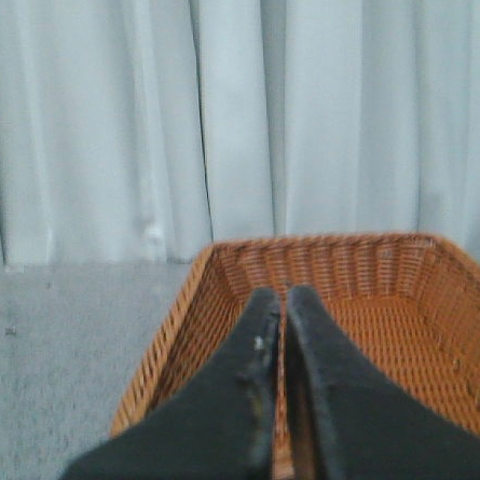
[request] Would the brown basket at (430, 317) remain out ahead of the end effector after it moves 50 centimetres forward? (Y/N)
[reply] N
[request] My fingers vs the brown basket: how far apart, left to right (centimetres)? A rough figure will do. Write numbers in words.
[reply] Right fourteen centimetres
